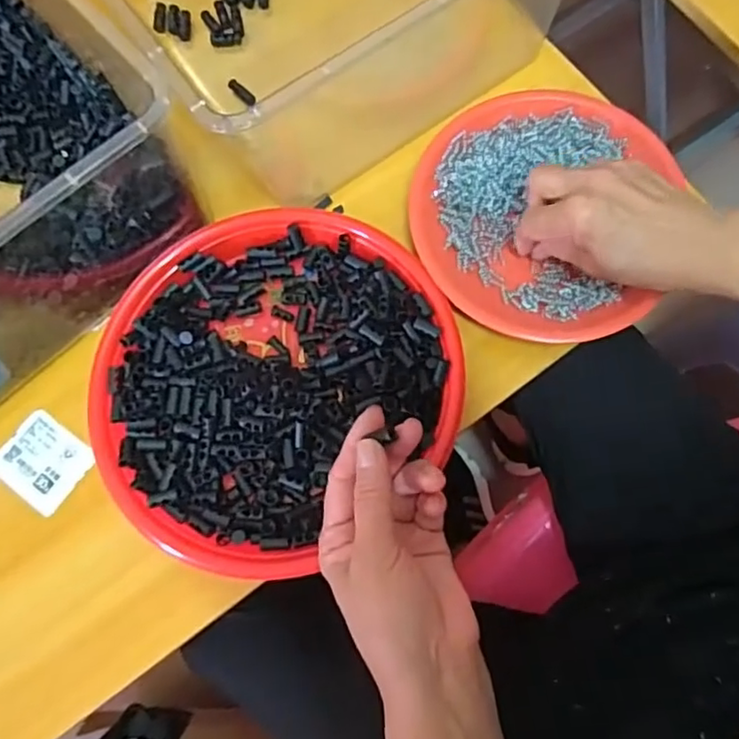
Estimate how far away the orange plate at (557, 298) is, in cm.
43.4
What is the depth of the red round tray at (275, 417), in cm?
40.9
